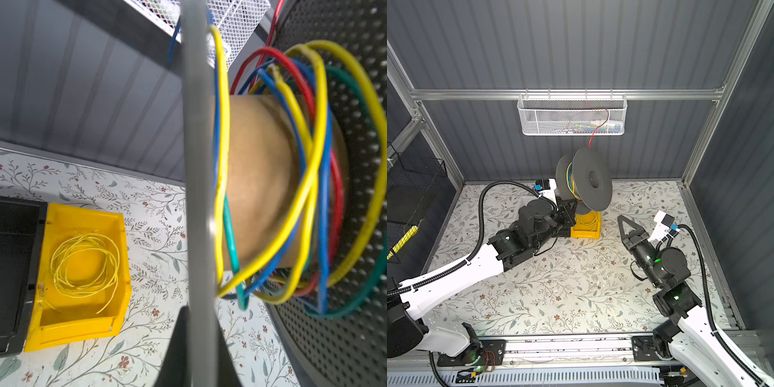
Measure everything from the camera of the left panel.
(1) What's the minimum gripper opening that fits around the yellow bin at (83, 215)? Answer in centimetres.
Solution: 12.5
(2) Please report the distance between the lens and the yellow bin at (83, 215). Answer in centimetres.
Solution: 36.9
